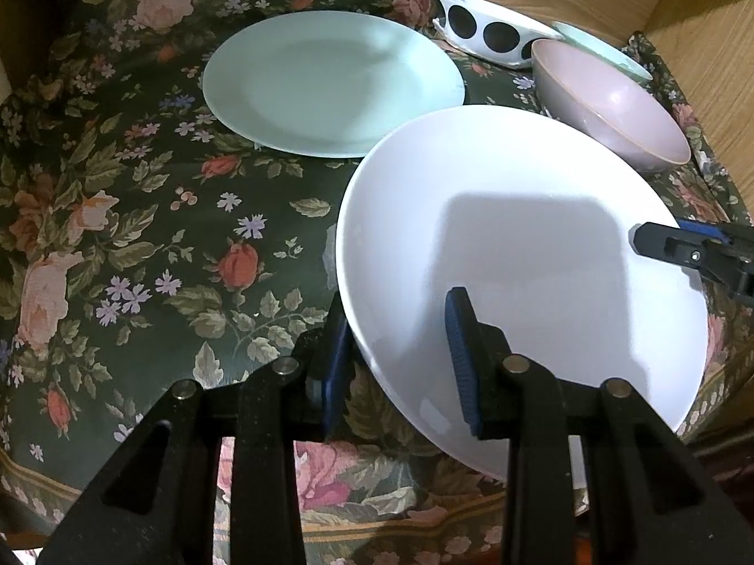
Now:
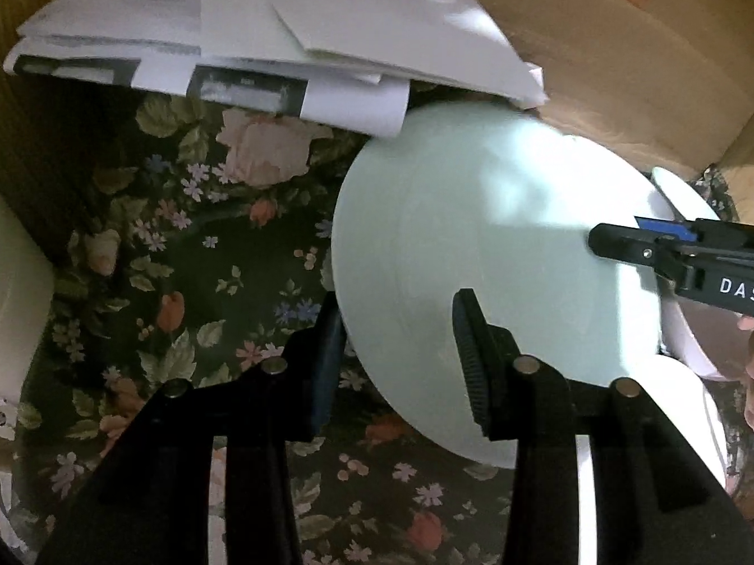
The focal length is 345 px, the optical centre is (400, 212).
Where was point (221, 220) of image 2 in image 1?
[137, 66]
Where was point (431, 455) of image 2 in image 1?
[256, 189]
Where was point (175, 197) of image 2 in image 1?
[105, 52]
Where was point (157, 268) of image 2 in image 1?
[87, 103]
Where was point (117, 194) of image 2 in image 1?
[66, 59]
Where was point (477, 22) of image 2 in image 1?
out of view
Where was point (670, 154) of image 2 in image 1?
[584, 20]
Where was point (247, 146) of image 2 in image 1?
out of view
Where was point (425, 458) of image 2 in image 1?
[250, 191]
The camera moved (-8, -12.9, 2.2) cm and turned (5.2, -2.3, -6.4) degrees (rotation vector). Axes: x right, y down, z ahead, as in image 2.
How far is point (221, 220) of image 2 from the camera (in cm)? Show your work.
In image 1: (137, 66)
Lens distortion: too large to triangulate
Depth ≈ 19.8 cm
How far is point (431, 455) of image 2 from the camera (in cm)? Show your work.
In image 1: (256, 189)
Lens distortion: too large to triangulate
Depth ≈ 14.4 cm
